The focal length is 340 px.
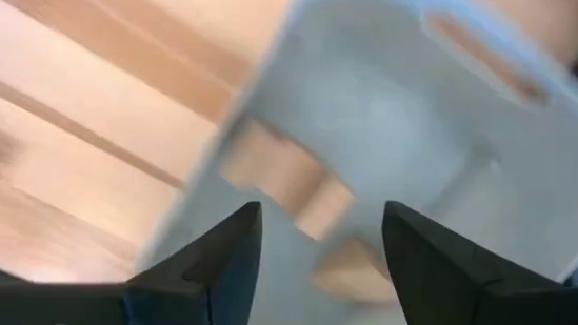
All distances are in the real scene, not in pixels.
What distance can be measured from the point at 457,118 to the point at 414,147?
2.9cm

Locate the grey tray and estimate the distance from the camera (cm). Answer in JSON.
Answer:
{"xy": [392, 125], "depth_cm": 19.0}

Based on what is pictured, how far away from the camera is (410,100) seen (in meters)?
0.187

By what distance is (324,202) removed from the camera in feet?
0.623

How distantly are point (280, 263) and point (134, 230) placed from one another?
8.8 cm

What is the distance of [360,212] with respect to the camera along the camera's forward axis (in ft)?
0.672

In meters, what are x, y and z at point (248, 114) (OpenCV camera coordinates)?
(-0.021, -0.026, 0.181)

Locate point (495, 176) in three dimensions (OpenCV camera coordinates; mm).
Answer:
(125, 8, 206)

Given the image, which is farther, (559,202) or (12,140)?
(559,202)

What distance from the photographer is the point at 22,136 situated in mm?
173

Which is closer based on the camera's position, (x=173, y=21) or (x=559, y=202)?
(x=173, y=21)

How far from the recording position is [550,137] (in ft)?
0.633

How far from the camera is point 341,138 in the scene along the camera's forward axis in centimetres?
19.0

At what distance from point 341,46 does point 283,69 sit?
1.27 inches

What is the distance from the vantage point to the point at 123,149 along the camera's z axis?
7.08 inches

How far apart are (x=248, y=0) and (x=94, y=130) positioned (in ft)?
0.339

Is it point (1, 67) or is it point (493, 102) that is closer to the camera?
point (1, 67)

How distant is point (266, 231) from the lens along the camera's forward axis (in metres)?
0.204
